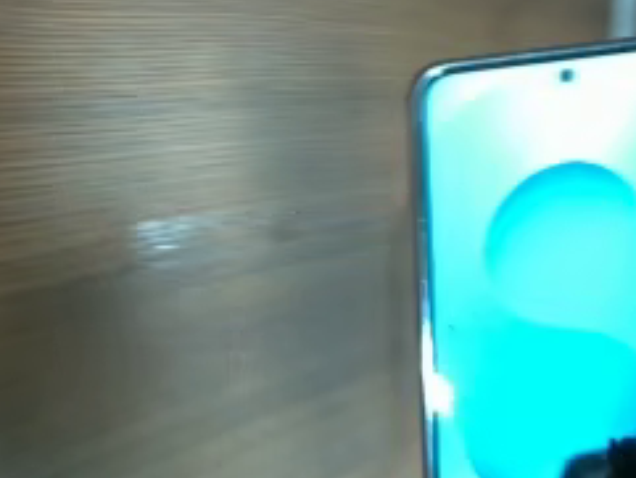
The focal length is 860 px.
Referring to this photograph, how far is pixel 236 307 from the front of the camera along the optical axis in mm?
342

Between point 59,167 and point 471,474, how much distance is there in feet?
0.500

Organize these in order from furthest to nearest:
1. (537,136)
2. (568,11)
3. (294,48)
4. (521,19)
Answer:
(568,11), (521,19), (294,48), (537,136)

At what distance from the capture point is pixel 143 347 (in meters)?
0.307

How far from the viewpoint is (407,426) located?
45.4 cm

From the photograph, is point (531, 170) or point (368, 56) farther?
point (368, 56)

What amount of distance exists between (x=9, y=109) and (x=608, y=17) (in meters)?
0.448

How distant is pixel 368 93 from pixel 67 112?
0.161 m

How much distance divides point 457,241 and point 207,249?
0.149 m

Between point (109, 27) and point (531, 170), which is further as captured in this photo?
point (109, 27)

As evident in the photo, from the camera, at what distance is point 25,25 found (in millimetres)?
251

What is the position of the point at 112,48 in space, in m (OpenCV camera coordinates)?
(-0.069, -0.063, 0.277)

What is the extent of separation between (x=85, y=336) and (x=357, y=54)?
17.6cm

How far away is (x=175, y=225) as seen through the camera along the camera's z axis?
310 mm

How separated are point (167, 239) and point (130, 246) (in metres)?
0.017

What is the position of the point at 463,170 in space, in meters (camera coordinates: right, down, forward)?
(0.031, -0.015, 0.188)

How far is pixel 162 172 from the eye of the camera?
0.302 m

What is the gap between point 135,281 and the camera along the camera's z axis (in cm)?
29.9

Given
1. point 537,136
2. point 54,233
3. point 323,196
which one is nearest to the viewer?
point 537,136

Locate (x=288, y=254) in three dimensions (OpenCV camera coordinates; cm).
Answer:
(-1.3, 0.6, 36.2)

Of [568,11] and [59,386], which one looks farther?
[568,11]

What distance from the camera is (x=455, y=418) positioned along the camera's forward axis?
209 mm

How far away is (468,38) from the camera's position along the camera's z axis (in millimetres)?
449
